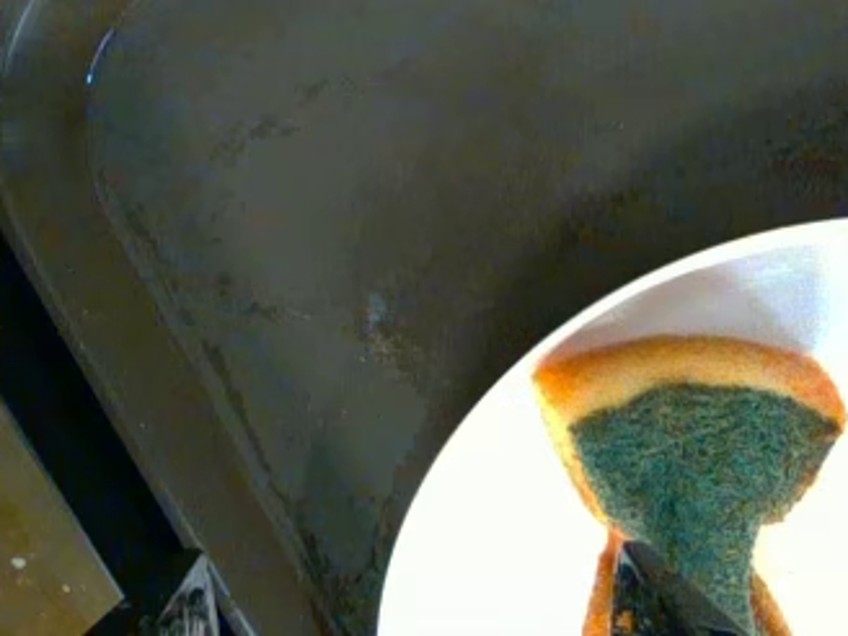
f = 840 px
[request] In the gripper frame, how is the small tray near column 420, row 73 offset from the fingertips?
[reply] Right by 0.1 centimetres, up by 3.8 centimetres, forward by 9.9 centimetres.
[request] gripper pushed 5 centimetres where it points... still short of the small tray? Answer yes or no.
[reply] Yes.
